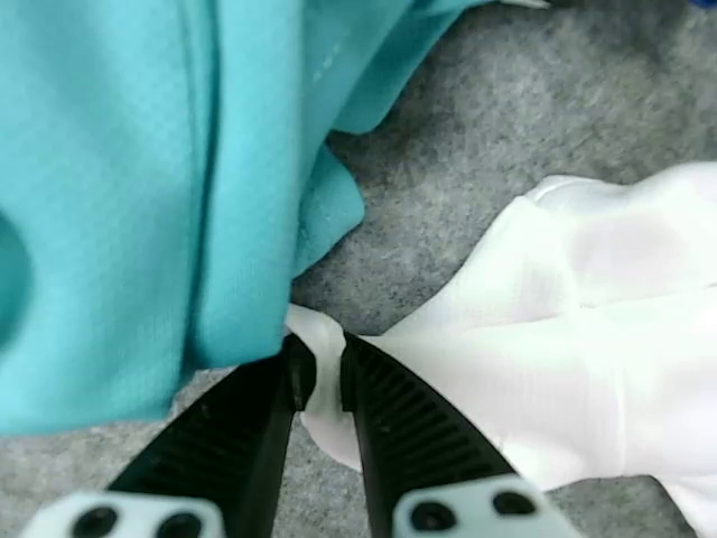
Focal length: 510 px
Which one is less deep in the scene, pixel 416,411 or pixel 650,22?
Pixel 416,411.
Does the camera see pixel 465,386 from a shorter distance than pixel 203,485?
Nope.
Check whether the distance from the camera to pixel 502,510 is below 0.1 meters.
Yep.
